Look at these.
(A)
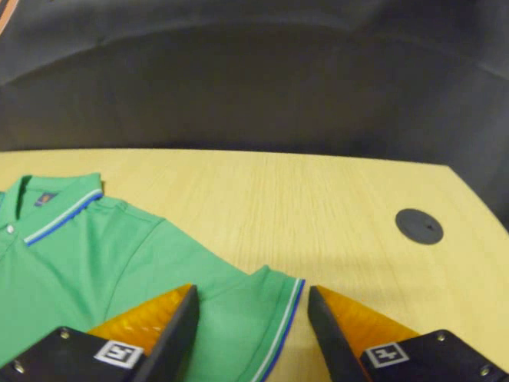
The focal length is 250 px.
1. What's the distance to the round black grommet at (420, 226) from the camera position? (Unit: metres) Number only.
0.191
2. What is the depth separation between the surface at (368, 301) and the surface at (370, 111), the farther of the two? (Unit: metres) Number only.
0.143
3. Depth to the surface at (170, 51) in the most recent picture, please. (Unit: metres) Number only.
0.240
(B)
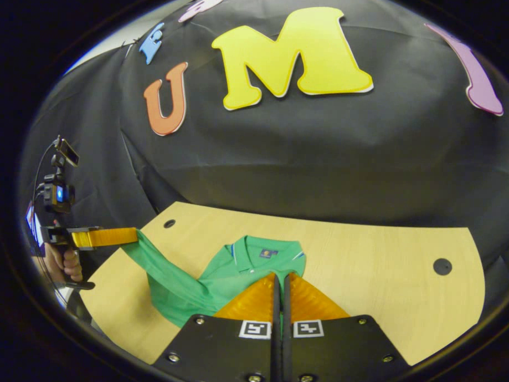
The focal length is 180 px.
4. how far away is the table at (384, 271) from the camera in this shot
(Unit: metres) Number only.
0.242
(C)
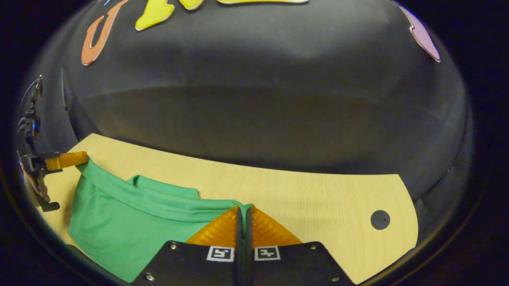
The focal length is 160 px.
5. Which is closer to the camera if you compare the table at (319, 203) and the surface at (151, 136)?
table at (319, 203)
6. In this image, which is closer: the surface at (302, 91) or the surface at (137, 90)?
surface at (302, 91)
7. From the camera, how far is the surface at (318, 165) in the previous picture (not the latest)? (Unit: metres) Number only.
0.369
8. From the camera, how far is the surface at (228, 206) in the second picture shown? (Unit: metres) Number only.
0.613
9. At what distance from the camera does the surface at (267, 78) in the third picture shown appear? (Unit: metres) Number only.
0.204
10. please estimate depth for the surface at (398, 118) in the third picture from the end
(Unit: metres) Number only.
0.274
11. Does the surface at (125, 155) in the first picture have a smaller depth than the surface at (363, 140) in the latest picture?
no
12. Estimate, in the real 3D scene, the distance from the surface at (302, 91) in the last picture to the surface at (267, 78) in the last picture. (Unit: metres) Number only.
0.055
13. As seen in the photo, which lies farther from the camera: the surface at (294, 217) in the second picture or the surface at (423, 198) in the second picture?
surface at (294, 217) in the second picture
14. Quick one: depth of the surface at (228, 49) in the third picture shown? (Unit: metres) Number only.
0.183
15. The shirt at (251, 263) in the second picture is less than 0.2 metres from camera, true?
no
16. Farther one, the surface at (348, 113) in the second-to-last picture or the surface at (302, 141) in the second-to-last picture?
surface at (302, 141) in the second-to-last picture
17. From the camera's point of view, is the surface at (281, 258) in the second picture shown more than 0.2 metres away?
yes
